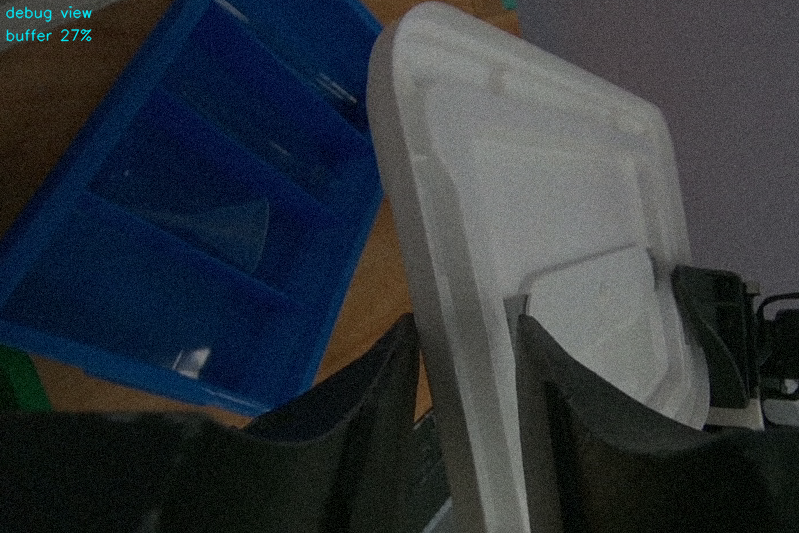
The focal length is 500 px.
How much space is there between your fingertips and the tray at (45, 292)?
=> 0.318 meters away.
